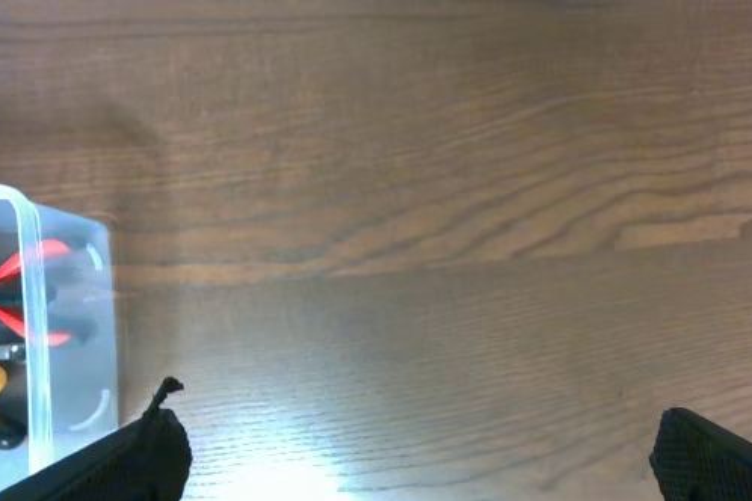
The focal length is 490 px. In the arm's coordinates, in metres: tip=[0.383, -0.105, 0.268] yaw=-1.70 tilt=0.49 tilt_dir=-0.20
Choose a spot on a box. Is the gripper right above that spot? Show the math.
Box: pixel (61, 397)
Going straight down, the gripper lands at: (404, 336)
Offset right in the picture ≈ -0.212 m
Offset up in the picture ≈ -0.034 m
Picture right, in the arm's axes = (cos(yaw), sin(yaw)) = (cos(-1.70), sin(-1.70)) = (-0.129, -0.992)
Picture up, in the arm's axes = (-sin(yaw), cos(yaw)) = (0.992, -0.129)
Move = offset right × picture right + offset up × picture up = -0.212 × (-0.129, -0.992) + (-0.034) × (0.992, -0.129) = (-0.006, 0.215) m
New position = tip + move = (0.383, -0.105) + (-0.006, 0.215) = (0.377, 0.110) m
Distance to move = √((-0.006)² + 0.215²) = 0.215 m
Lined up (within 0.02 m)? 0.215 ≥ 0.02, so no
